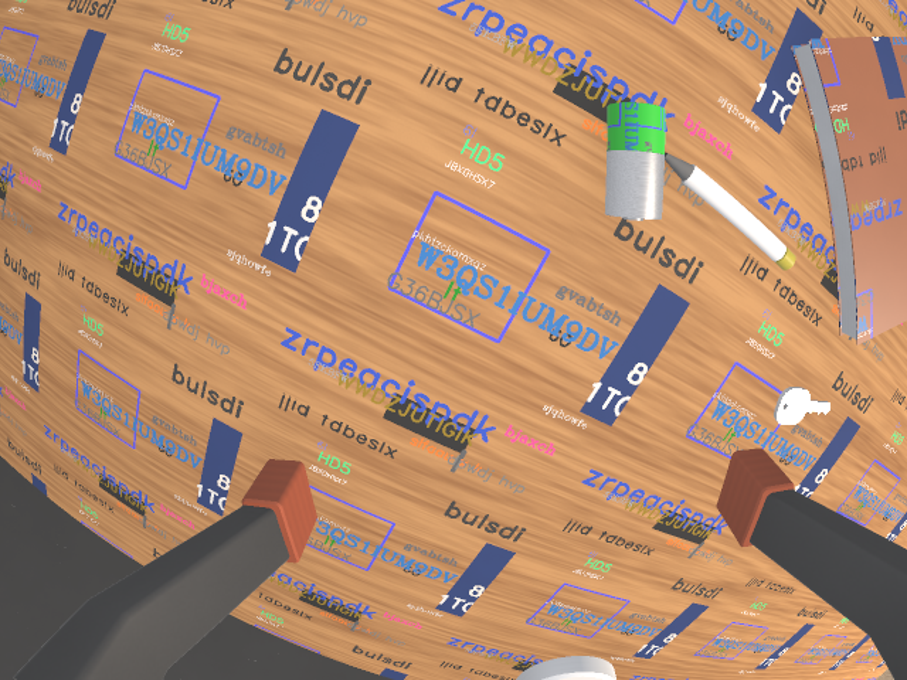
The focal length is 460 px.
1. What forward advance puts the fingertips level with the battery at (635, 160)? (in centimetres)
around 11 cm
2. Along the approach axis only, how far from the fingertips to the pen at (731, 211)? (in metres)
around 0.12 m
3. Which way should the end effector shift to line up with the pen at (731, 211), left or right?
right
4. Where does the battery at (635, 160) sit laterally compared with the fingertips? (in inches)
2 in right
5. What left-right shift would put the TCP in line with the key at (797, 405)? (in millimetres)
185 mm right
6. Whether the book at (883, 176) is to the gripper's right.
yep
